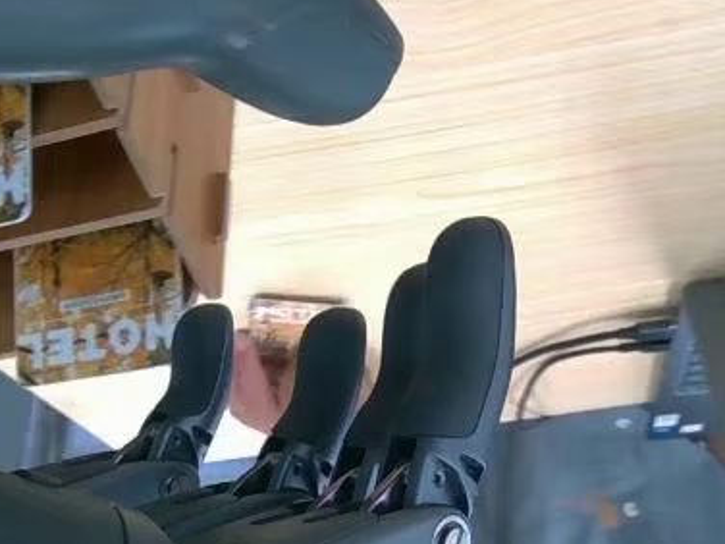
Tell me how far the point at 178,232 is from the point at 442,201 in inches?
8.78

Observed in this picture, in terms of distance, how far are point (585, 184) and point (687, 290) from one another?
0.411 feet

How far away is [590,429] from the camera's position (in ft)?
2.926

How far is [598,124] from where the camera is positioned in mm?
391

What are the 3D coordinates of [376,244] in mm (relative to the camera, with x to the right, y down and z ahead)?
(8, -14, 469)

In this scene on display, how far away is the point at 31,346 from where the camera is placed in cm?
24.8

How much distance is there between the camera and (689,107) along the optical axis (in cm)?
38.4

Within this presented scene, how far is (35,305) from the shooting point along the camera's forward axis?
0.252 meters

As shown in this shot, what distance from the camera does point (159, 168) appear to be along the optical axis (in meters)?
0.227

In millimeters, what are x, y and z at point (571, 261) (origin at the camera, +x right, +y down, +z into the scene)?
(119, -6, 489)

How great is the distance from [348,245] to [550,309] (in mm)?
144

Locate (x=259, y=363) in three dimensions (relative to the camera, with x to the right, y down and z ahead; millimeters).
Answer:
(-62, 56, 526)

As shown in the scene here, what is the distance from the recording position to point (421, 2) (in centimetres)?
33.4

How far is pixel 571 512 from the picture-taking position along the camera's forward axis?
83.5cm

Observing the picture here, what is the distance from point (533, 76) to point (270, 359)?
0.807ft

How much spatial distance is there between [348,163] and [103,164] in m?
0.180

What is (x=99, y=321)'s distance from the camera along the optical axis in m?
0.245

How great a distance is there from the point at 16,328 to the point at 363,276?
26.6cm
